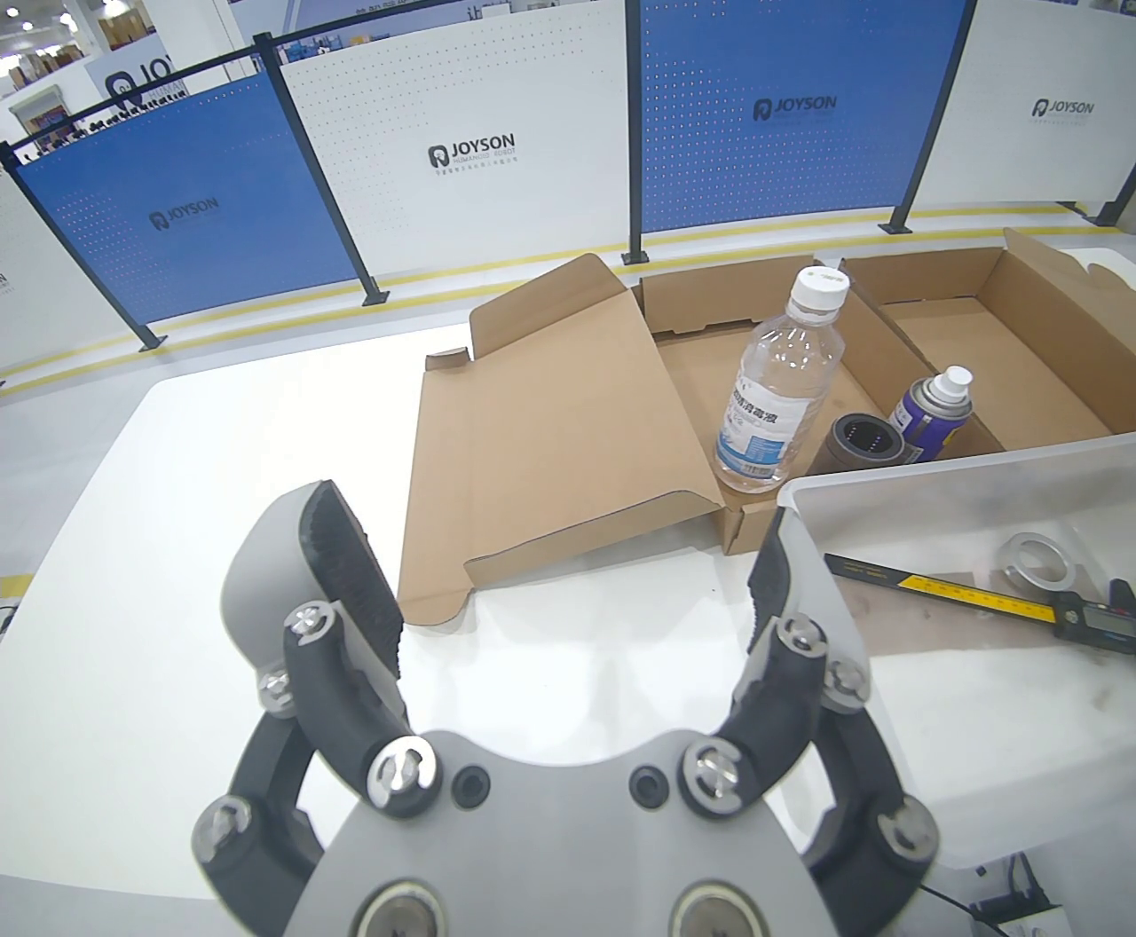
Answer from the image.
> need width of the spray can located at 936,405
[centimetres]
Probably around 4.3 centimetres.
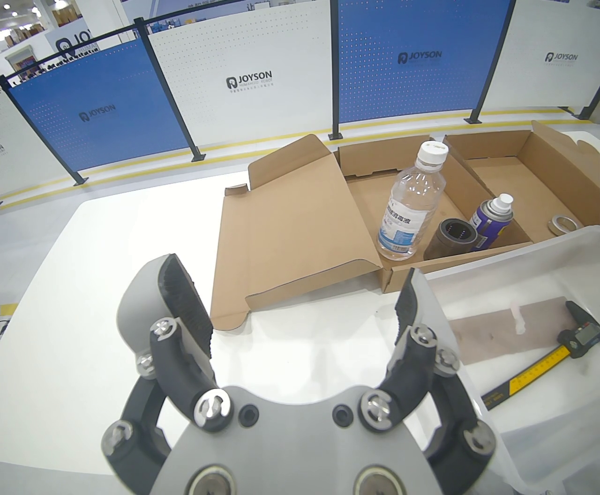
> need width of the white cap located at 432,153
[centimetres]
Probably around 3.0 centimetres.
